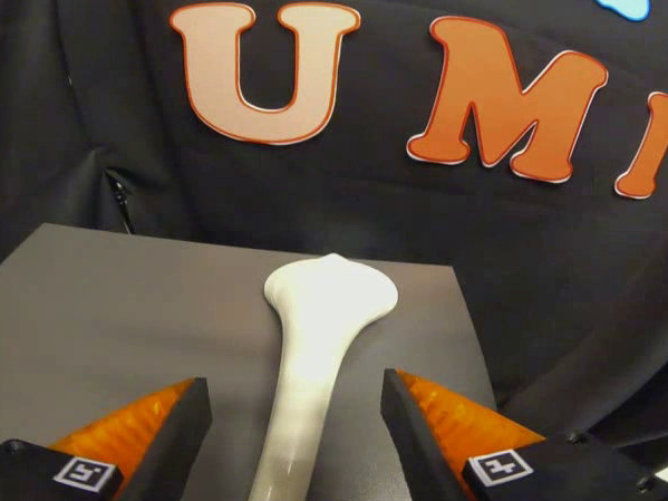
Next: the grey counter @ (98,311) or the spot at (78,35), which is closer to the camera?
The grey counter @ (98,311)

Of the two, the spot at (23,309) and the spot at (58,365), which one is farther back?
The spot at (23,309)

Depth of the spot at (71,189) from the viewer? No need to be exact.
About 596 mm

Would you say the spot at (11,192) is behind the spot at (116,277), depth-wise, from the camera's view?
Yes

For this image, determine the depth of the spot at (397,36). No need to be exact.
About 484 mm

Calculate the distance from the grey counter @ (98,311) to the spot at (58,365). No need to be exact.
About 77 mm

